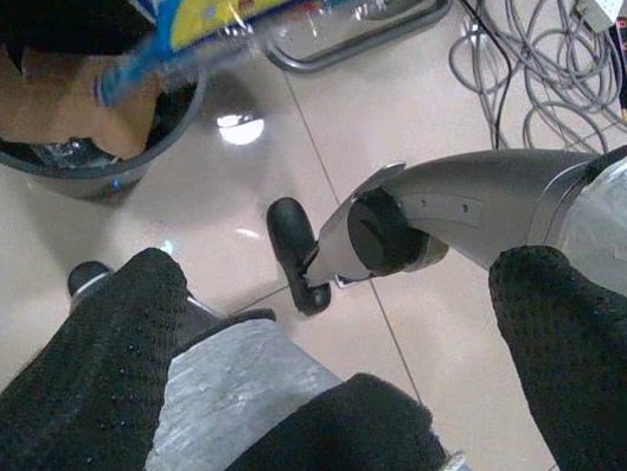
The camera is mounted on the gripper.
> From where this photo was taken, how far away is the spot at pixel (176, 10)? Report lengths in centimetres.
25.0cm
> Depth check: is the spot at pixel (29, 242) in front of the spot at pixel (122, 299) from the camera's point of view? True or false?
false
> does the spot at pixel (546, 218) sit further than 20cm away from the lens
True or false?
true
